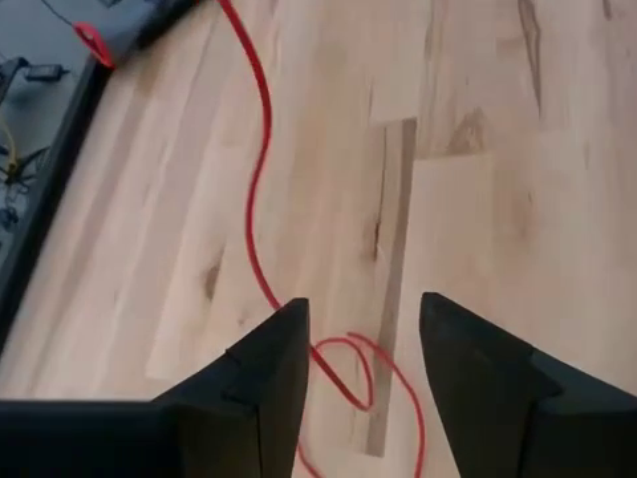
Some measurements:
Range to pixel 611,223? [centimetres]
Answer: 19.9
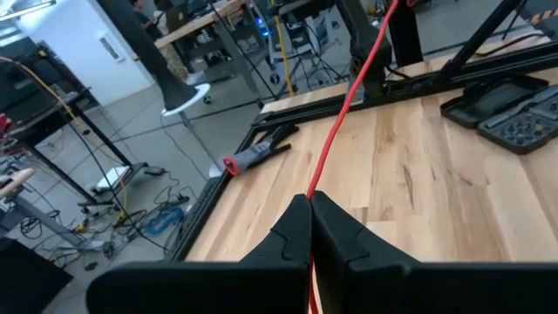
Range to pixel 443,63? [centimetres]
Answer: 74.2
